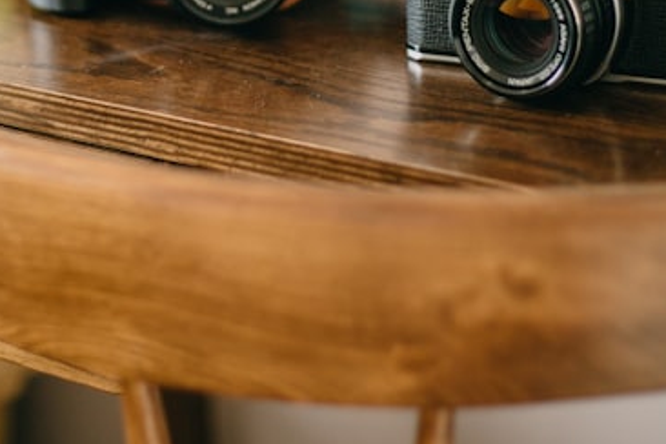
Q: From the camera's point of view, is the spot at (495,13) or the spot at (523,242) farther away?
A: spot at (495,13)
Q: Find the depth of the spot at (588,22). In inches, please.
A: 36
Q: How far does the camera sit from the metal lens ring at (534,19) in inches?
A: 38
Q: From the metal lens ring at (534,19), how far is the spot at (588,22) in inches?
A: 2
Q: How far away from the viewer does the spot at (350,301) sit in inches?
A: 30
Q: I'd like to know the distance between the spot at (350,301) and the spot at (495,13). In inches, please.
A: 9
